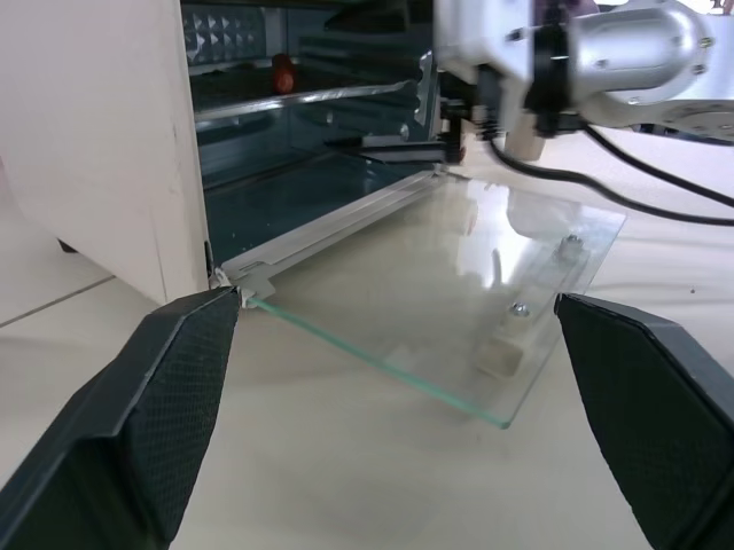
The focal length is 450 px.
The straight-line distance between the surface at column 585, row 73 and the surface at column 138, row 102 is 214mm.
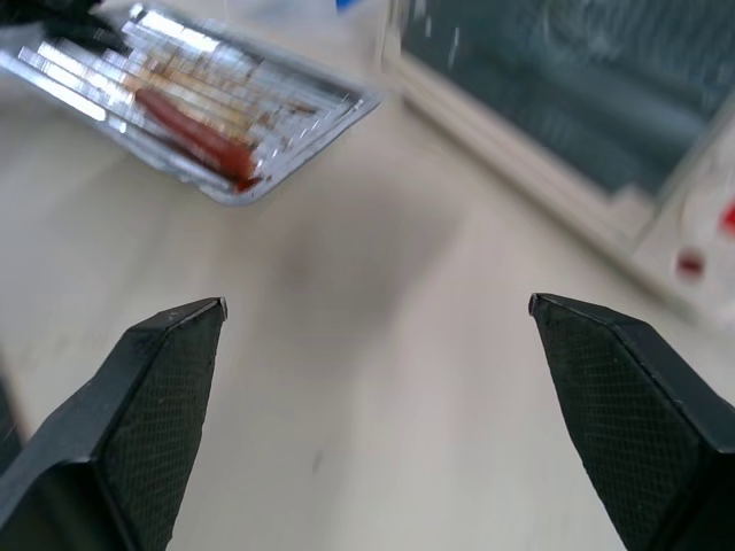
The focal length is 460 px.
The straight-line distance between the surface at column 626, row 513 and the surface at column 530, row 185 is 264mm.
